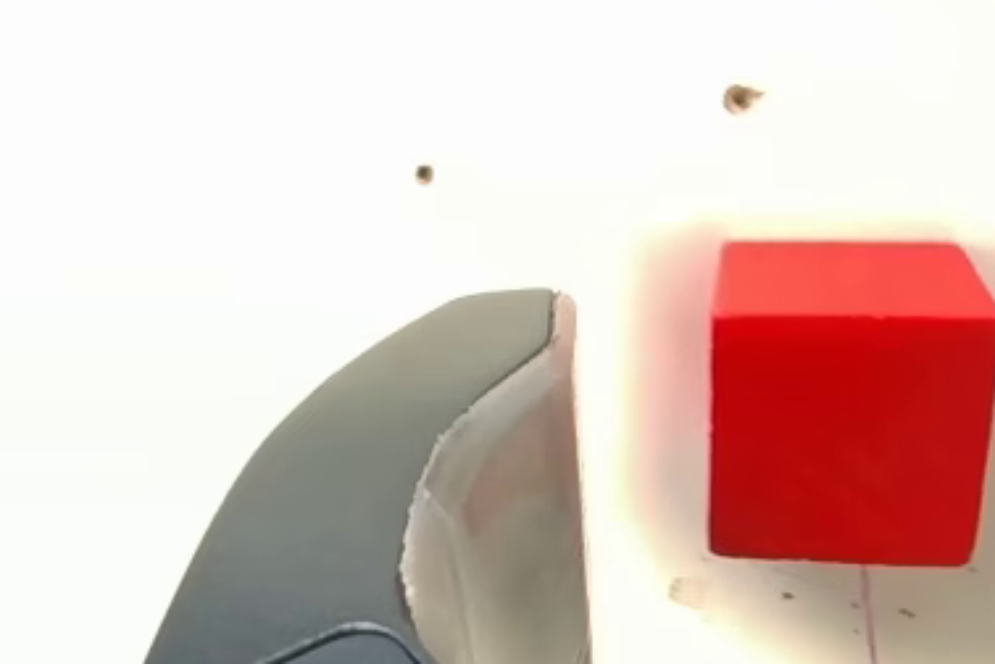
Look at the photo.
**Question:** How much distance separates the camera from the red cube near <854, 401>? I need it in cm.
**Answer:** 15 centimetres

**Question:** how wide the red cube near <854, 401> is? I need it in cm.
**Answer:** 4 centimetres

